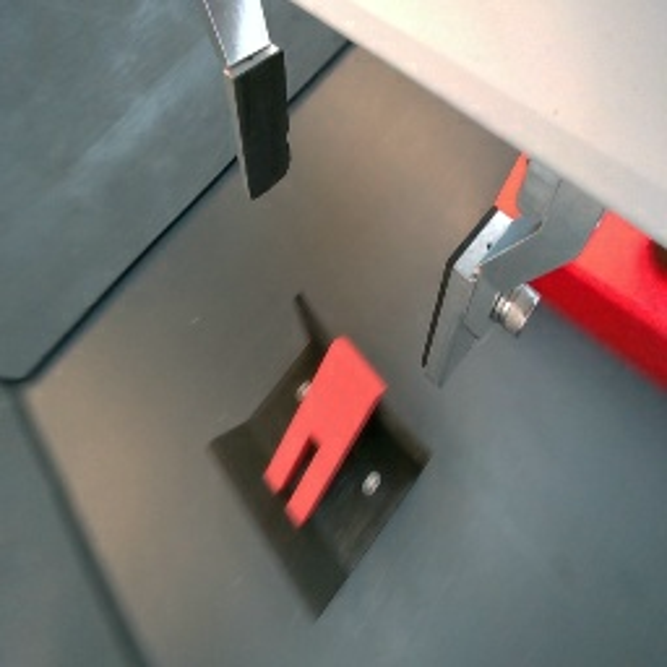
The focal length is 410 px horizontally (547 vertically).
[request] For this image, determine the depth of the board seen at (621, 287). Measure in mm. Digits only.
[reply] 281
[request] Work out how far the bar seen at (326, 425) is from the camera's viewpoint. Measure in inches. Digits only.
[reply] 10.8
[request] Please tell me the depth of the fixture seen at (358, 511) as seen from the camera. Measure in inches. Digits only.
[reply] 12.0
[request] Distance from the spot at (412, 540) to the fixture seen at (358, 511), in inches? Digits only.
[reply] 1.7
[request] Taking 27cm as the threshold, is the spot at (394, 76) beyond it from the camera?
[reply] Yep
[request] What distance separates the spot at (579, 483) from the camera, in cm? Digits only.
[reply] 29.7
